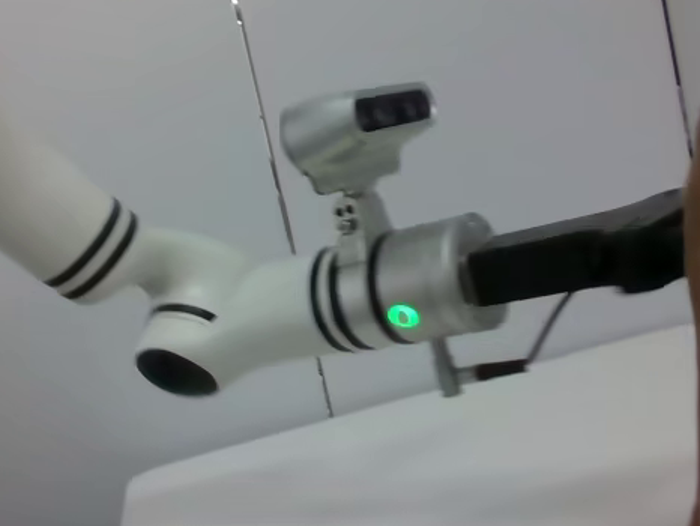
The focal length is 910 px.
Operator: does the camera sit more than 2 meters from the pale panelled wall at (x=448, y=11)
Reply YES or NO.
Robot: NO
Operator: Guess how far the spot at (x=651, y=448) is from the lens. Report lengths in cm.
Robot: around 60.9 centimeters
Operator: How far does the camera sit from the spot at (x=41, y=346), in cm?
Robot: around 79.5 centimeters
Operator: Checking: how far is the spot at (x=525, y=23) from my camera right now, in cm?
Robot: around 85.3 centimeters
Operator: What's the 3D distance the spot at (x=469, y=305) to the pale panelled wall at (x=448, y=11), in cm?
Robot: around 45.8 centimeters
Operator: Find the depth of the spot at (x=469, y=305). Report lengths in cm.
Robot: around 45.9 centimeters
